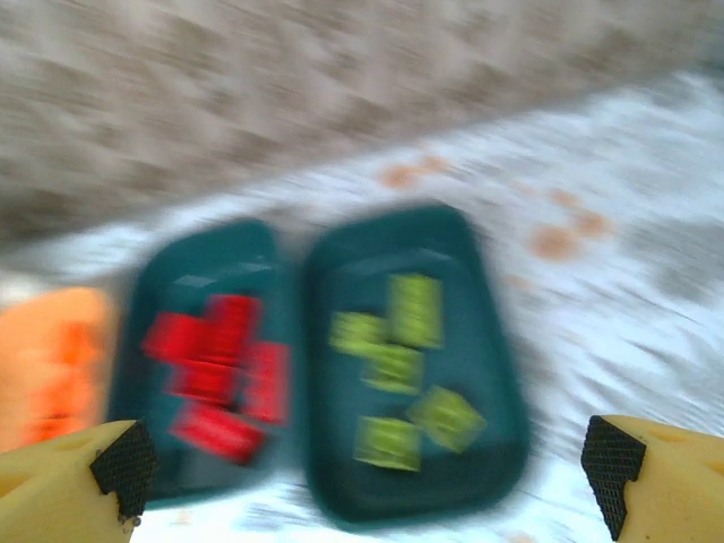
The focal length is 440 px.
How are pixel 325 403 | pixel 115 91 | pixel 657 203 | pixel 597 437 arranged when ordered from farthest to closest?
pixel 115 91
pixel 657 203
pixel 325 403
pixel 597 437

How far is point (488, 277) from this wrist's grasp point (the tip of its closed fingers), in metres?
0.278

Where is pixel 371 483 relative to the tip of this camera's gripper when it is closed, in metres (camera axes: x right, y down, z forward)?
(0.004, 0.126, 0.242)

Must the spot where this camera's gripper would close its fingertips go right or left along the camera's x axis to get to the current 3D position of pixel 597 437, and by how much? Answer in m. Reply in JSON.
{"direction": "right", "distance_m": 0.046}

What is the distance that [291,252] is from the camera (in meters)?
0.390

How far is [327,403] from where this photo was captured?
0.364 m

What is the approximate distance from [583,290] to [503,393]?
11.7 cm

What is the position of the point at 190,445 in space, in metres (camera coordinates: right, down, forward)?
(-0.152, 0.152, 0.382)

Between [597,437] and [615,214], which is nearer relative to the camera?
[597,437]

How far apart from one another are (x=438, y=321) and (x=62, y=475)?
13.50 inches

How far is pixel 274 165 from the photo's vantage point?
568 mm

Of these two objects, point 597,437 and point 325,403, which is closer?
point 597,437

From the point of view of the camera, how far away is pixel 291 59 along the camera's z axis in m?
0.452

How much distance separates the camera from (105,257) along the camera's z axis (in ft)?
1.762

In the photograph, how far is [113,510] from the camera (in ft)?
0.259

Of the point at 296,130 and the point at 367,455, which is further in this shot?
the point at 296,130

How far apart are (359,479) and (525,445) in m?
0.127

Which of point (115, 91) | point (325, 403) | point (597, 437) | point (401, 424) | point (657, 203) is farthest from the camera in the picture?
point (115, 91)

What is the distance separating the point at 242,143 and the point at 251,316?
23.1 centimetres

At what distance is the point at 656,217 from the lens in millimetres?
399

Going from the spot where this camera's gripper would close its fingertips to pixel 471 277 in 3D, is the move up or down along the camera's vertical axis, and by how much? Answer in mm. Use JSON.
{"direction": "up", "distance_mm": 30}

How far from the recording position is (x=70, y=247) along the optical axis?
1.844 ft

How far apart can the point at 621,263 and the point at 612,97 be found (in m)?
0.216

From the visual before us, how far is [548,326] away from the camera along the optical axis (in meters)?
0.371

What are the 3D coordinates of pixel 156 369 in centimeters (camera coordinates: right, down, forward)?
(-19.4, 9.1, 40.8)

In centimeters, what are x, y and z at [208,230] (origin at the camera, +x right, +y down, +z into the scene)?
(-15.3, -4.0, 43.2)

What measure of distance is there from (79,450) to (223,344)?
0.342 m
